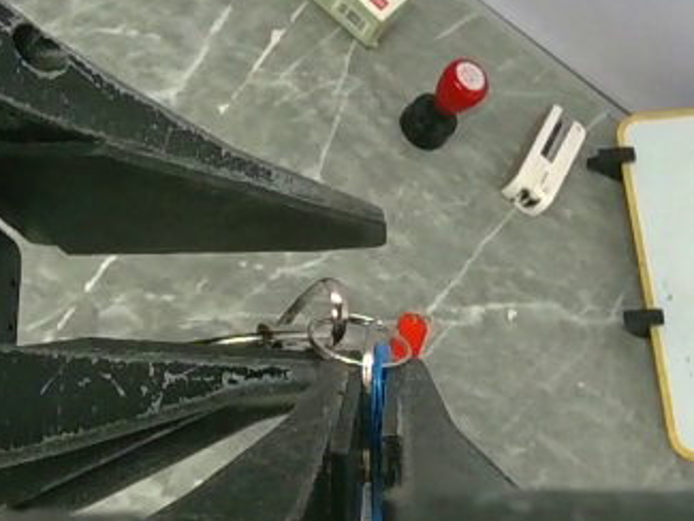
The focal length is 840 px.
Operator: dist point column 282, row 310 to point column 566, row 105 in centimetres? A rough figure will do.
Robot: 35 cm
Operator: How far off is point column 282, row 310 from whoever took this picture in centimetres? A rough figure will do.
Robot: 55 cm
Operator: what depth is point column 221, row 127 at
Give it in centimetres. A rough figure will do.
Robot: 59 cm
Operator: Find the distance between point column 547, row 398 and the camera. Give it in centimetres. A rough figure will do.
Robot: 61 cm
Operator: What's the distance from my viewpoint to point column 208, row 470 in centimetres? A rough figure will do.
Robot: 49 cm
